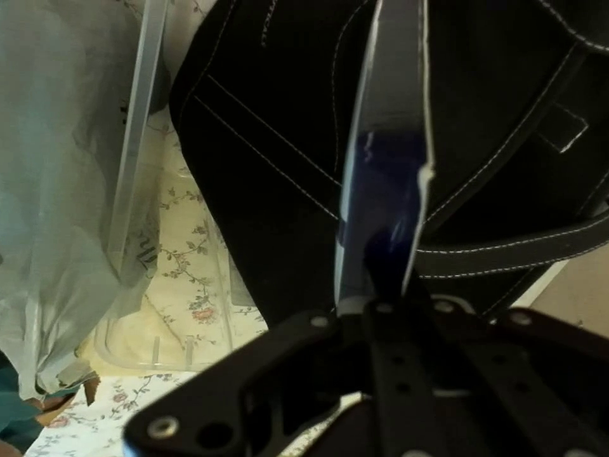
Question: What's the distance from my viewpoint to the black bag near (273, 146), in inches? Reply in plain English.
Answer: The range from the camera to the black bag near (273, 146) is 17.2 inches.

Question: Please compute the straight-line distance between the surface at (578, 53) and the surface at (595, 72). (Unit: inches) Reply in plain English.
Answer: Going straight from the surface at (578, 53) to the surface at (595, 72) covers 1.6 inches.

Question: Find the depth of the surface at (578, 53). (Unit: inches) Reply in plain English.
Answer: The surface at (578, 53) sits 10.9 inches from the camera.

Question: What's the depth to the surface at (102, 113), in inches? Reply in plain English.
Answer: The image puts the surface at (102, 113) at a depth of 13.2 inches.

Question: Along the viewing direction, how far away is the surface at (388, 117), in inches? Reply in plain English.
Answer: The surface at (388, 117) has a depth from the camera of 4.9 inches.

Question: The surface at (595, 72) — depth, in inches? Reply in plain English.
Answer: The image puts the surface at (595, 72) at a depth of 12.1 inches.

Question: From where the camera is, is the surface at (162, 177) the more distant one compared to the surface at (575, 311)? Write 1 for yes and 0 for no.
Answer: 0

